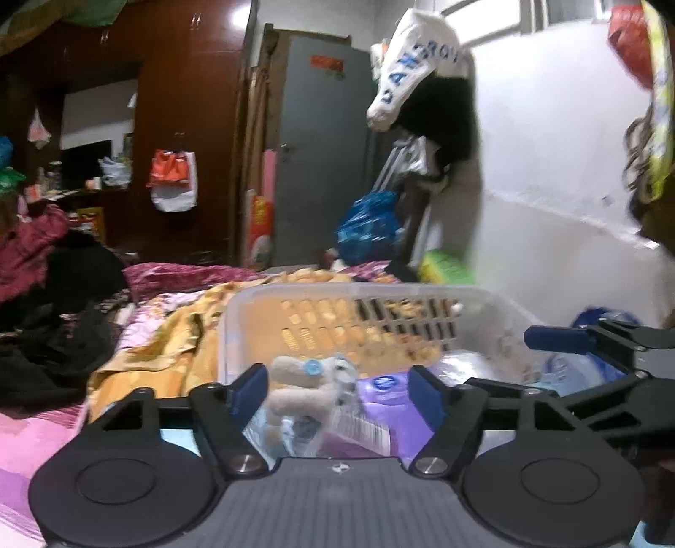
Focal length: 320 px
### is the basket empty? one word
No

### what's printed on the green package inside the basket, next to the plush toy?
The package next to the plush toy is purple, not green, and its print isn't clear enough to read.

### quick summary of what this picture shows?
A black gripper with blue-tipped fingers is in front of a translucent plastic basket holding a plush toy and a purple package, in a cluttered room with piled fabrics, a dark wooden cabinet and a grey door.

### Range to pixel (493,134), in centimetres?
~99.8 cm

